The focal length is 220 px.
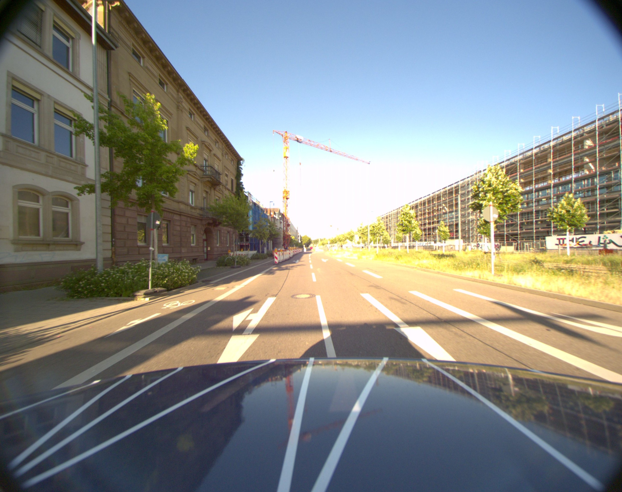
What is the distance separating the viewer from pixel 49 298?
23.9 ft

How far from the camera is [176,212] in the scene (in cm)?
1689

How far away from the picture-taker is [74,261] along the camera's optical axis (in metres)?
9.77

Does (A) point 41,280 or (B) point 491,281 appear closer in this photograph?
(B) point 491,281

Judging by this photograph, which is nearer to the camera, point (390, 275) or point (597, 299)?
point (597, 299)

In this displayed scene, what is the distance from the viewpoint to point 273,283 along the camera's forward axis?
410 inches

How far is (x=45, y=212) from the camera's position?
28.7ft

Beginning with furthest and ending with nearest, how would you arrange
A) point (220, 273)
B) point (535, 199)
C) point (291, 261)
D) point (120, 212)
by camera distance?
point (535, 199) > point (291, 261) > point (220, 273) > point (120, 212)

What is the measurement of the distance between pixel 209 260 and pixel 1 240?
16.2 meters

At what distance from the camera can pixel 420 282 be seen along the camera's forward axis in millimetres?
9263

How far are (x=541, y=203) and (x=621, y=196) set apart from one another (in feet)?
36.6

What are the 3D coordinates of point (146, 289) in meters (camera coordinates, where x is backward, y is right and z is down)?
(-7.40, -5.61, 1.39)

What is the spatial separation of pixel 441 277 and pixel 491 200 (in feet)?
15.3

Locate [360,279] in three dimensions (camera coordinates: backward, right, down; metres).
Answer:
(-10.68, 2.33, 1.52)

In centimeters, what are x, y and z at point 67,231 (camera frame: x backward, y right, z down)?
(-969, -1084, -73)

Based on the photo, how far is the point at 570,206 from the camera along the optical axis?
20.7 metres

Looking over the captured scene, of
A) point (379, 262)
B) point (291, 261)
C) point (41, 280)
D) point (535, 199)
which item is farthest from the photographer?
point (535, 199)

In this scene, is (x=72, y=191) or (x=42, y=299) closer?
(x=42, y=299)

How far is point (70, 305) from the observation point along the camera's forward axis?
255 inches

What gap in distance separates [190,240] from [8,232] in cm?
1122

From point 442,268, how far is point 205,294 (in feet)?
37.4

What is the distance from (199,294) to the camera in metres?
8.59

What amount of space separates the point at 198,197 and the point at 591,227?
56922 millimetres
